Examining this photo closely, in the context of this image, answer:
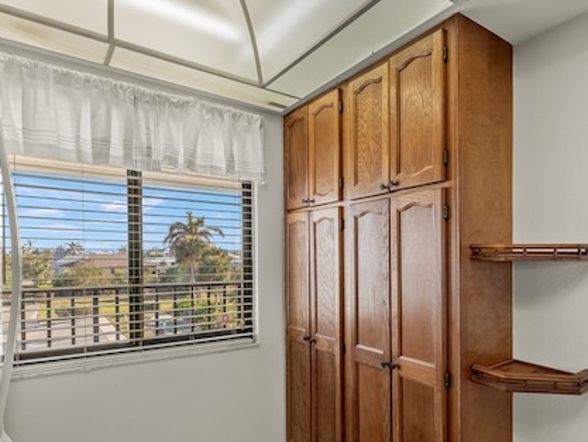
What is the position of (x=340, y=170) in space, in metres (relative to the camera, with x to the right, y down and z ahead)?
(0.27, -0.28, 2.23)

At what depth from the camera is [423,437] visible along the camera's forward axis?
64.6 inches

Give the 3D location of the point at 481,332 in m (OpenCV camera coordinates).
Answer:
(0.82, 0.48, 1.60)

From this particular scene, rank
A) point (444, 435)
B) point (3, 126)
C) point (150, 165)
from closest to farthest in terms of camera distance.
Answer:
point (444, 435) < point (3, 126) < point (150, 165)

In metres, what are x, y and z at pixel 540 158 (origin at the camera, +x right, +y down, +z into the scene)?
(1.09, -0.27, 1.67)

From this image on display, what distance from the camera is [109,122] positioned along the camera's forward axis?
2.22m

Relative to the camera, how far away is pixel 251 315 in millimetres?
2671

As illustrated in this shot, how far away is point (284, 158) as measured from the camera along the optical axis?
2.79 meters

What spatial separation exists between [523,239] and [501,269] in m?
0.17

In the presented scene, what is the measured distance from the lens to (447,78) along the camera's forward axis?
1.65 m

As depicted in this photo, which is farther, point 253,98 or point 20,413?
point 253,98

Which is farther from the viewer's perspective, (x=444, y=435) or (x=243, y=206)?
(x=243, y=206)

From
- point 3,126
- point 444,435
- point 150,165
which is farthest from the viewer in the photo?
point 150,165

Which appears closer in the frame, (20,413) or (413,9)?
(413,9)

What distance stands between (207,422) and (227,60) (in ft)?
6.87

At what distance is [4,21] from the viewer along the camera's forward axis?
1854 millimetres

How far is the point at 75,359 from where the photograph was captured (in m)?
2.10

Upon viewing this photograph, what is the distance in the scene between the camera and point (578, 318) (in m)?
1.49

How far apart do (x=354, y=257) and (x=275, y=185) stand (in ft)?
3.00

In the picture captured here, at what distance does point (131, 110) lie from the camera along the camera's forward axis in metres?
2.29

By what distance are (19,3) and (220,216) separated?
1.34 metres

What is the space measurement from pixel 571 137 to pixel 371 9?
0.99 m

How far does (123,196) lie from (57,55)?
2.43ft
